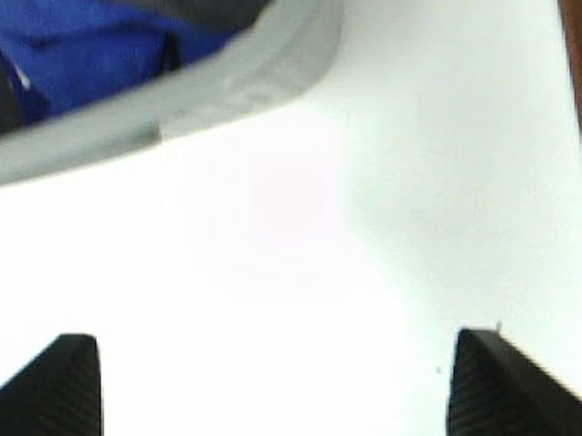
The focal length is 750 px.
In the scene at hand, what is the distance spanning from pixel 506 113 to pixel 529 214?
49 millimetres

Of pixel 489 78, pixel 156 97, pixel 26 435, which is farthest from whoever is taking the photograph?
pixel 489 78

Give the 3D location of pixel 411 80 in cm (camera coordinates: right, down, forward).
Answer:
(5.8, -6.7, 36.4)

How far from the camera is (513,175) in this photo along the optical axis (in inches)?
14.15

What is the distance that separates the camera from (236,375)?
385 millimetres

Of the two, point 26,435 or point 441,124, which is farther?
point 441,124

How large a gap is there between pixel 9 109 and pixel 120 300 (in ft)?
0.394

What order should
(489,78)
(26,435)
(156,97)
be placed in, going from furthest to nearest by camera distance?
(489,78) → (156,97) → (26,435)

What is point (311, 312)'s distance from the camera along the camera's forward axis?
1.238ft

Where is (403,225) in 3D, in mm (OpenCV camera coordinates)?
(55, 4, 368)

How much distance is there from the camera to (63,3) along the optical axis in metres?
0.292

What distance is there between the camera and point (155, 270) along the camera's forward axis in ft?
1.273

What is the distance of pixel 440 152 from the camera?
0.364 meters

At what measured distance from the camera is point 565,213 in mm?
357

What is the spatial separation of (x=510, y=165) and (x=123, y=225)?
0.195 metres

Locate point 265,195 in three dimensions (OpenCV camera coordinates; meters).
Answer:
(-0.013, -0.012, 0.378)

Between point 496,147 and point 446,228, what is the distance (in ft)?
0.148

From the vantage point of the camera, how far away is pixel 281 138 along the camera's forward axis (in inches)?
14.75

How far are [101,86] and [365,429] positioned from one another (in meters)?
0.206

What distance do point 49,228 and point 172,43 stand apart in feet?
0.448

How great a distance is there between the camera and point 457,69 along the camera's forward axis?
361 millimetres

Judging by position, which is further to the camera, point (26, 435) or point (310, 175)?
point (310, 175)

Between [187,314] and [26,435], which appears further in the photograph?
[187,314]
